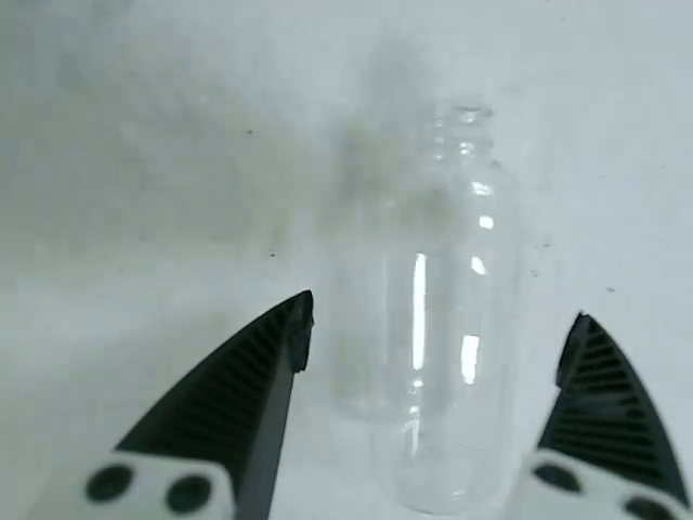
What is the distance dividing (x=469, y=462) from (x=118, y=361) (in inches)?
4.88

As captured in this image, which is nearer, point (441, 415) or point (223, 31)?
point (223, 31)

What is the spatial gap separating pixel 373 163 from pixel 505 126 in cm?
4.3

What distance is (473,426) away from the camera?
175 millimetres

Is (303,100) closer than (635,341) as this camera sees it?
Yes

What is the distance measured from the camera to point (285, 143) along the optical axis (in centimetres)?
13.9

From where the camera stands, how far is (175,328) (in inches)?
5.71

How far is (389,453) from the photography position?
0.170m

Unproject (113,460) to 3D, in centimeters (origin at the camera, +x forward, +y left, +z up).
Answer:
(7.6, 3.8, -3.1)

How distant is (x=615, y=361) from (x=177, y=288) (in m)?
0.114

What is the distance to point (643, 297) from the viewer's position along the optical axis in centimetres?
17.6

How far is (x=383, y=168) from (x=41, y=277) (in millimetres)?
101

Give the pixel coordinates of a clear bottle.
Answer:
(445, 358)

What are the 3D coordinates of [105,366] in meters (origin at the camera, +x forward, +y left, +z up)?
(0.143, 0.073, -0.031)

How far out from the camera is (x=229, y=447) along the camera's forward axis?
0.084 meters

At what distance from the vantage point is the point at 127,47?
0.126m

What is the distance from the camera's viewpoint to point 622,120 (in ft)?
0.522
